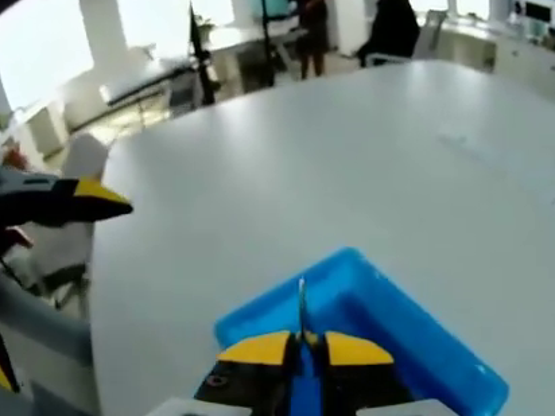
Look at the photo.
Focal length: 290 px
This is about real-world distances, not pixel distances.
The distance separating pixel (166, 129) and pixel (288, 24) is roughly 1.883 m.
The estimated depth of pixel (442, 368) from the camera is 0.161 m.
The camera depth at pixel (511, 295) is 0.205 m.
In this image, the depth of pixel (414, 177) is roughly 0.368 m.
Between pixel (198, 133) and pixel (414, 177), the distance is 0.430 m.
